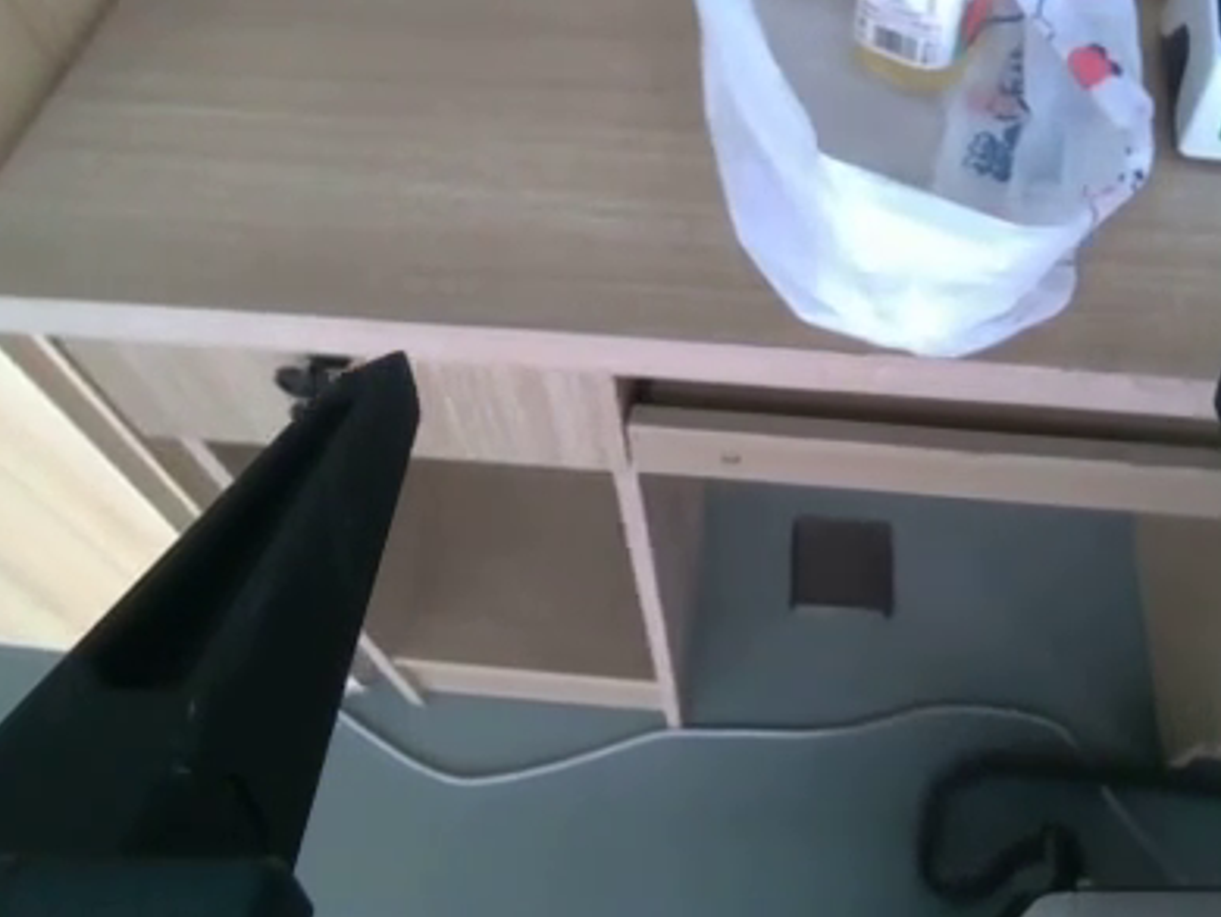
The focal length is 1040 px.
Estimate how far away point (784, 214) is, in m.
0.413
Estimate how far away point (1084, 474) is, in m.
0.553
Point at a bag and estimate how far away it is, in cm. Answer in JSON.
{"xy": [915, 201], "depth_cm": 37.4}
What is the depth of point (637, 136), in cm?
53.1
